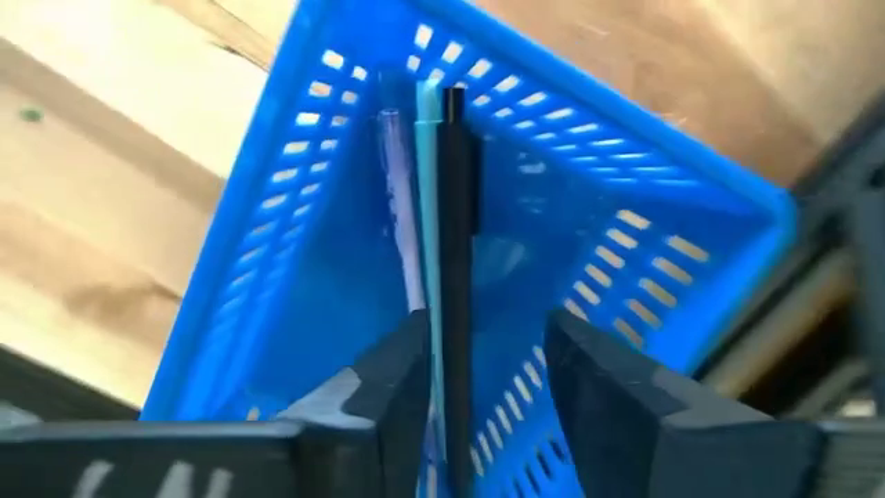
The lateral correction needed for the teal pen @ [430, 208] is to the left.
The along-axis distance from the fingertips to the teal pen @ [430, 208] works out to 23mm.
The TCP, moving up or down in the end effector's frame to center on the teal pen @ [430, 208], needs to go 23mm up.
